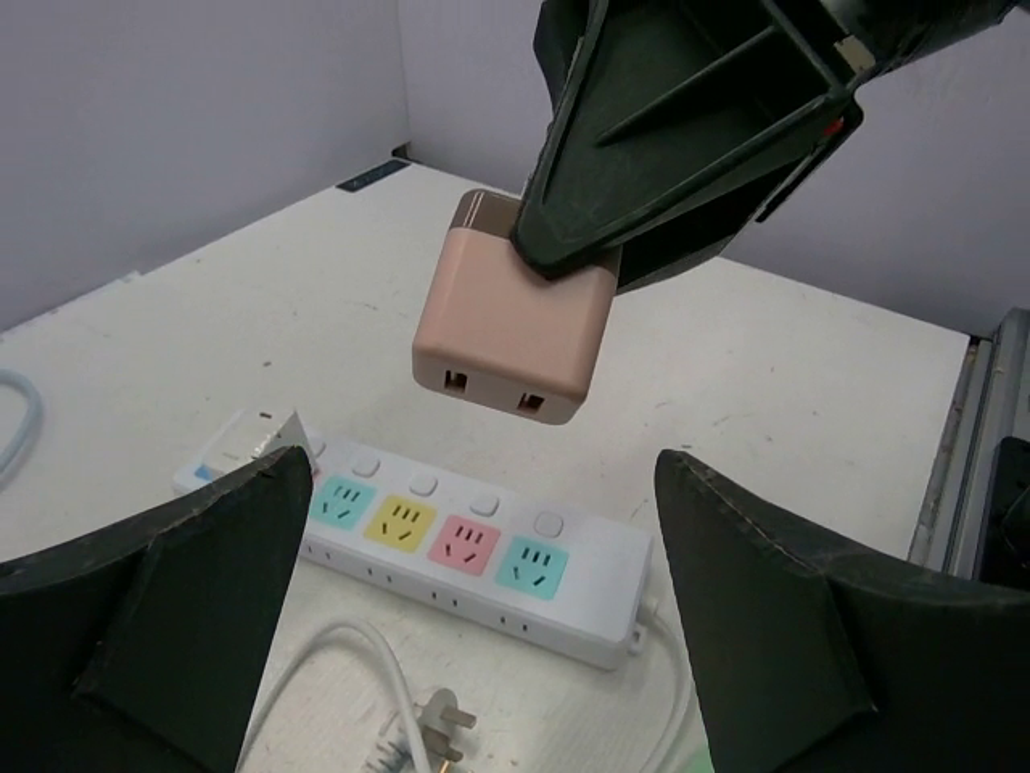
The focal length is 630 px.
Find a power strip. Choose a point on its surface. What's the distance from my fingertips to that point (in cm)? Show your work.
Where the fingertips would meet: pixel (480, 463), depth ≈ 14.9 cm
Power strip: pixel (544, 572), depth ≈ 35.4 cm
Ahead = object depth - fingertip depth = 35.4 - 14.9 = 20.5 cm
Right of the fingertips ≈ 2.9 cm
Down from the fingertips ≈ 8.4 cm
Straight-line distance = √(ahead² + right² + down²) = √(20.5² + 2.9² + 8.4²) = 22.3 cm
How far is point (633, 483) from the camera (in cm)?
43.8
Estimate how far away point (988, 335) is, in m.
0.604
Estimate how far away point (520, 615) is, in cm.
33.8
